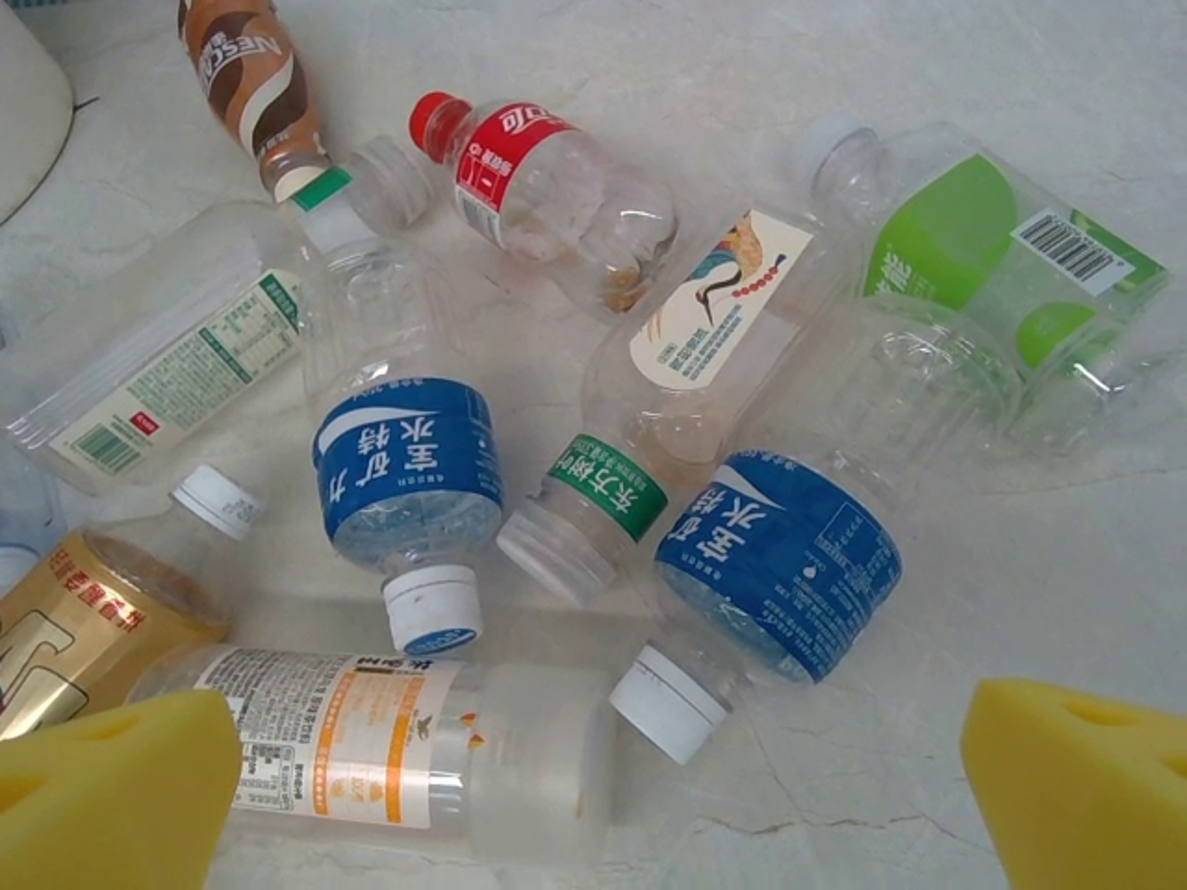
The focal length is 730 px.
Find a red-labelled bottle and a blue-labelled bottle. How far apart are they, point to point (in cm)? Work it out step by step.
Red-labelled bottle: pixel (538, 177), depth ≈ 29.3 cm
Blue-labelled bottle: pixel (779, 557), depth ≈ 20.1 cm
Offset across the image ≈ 15.7 cm
Depth offset = 29.3 - 20.1 = 9.2 cm
Distance = sqrt(offset across the image^2 + depth offset^2) = sqrt(15.7^2 + 9.2^2) = 18.2 cm
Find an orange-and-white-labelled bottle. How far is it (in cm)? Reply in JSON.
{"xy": [353, 742], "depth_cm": 20.7}
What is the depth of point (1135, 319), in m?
0.22
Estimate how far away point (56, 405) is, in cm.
28.0
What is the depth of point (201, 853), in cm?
8.6
